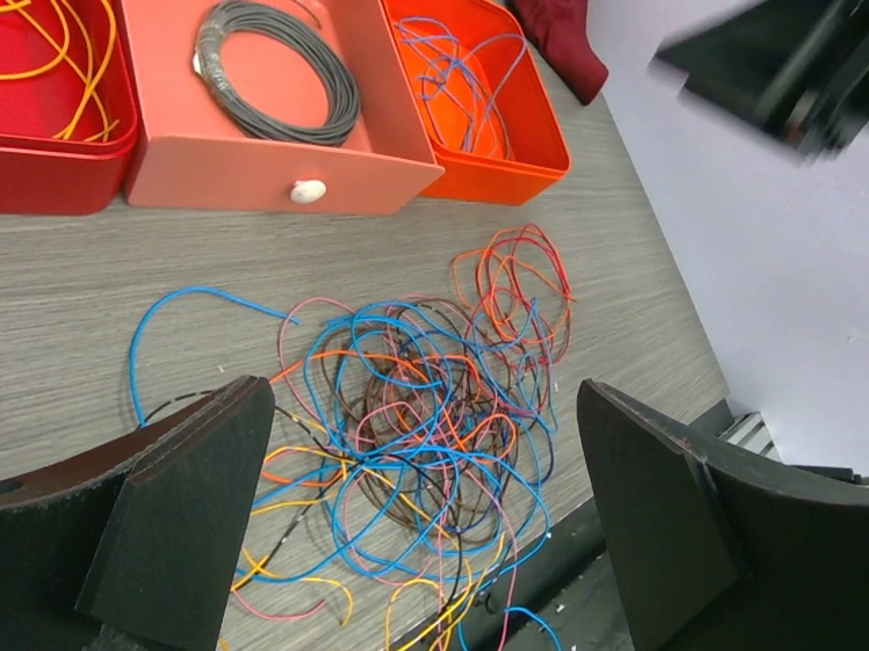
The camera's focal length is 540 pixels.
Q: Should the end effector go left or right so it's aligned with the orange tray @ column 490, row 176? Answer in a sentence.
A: It's right for the orange tray @ column 490, row 176.
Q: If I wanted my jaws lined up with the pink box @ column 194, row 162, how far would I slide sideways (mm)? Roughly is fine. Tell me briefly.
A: Around 115 mm to the left.
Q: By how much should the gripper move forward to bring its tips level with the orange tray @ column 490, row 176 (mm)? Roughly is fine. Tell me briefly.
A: 292 mm or so.
